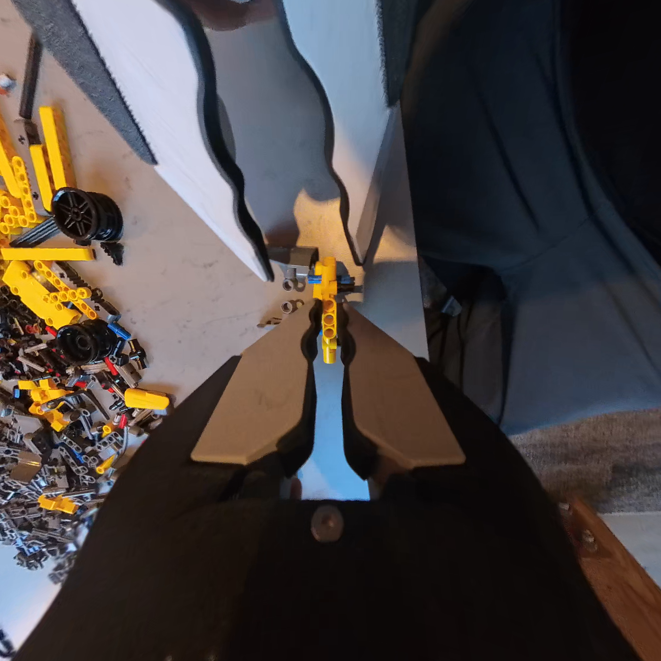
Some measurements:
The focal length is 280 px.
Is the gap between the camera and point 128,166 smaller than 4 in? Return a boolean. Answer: False
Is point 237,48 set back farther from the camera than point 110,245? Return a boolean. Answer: False
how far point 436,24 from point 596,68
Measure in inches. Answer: 4.9 in.
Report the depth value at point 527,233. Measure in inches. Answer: 10.0 in.
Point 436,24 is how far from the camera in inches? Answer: 8.9 in.
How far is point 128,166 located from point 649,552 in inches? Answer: 67.4 in.
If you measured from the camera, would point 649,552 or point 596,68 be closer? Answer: Point 596,68.
